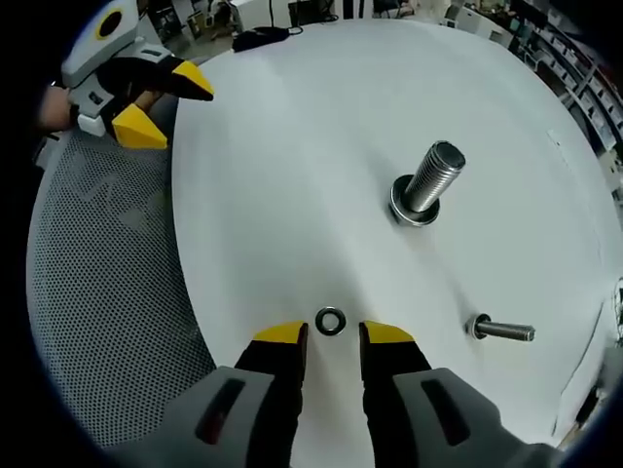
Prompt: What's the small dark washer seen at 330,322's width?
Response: Roughly 0.8 inches.

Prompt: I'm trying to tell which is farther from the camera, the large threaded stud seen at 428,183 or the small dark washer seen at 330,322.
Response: The small dark washer.

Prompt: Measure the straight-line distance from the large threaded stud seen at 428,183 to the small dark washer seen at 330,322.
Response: Roughly 4.1 inches.

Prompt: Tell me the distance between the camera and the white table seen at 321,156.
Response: Roughly 6.4 inches.

